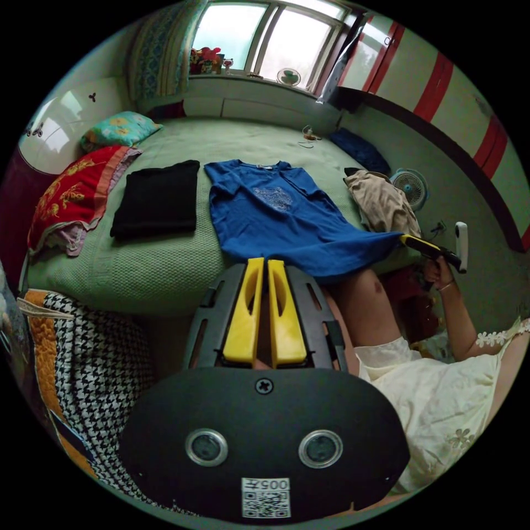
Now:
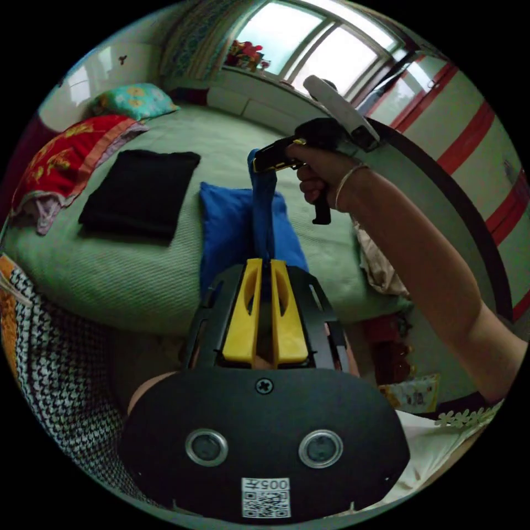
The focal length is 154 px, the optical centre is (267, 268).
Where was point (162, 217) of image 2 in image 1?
[183, 215]
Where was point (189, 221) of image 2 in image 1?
[205, 213]
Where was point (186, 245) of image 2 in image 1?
[208, 232]
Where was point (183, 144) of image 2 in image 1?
[179, 155]
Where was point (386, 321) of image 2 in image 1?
[405, 277]
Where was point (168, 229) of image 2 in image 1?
[190, 223]
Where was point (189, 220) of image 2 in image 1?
[205, 212]
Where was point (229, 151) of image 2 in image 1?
[222, 151]
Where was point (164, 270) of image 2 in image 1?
[194, 253]
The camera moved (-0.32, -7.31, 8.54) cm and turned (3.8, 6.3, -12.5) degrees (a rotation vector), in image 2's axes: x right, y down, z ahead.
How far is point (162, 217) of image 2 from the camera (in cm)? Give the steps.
In image 1: (183, 215)
Lens distortion: too large to triangulate
Depth: about 34.3 cm
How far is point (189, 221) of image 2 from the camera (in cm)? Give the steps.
In image 1: (205, 213)
Lens distortion: too large to triangulate
Depth: about 39.4 cm
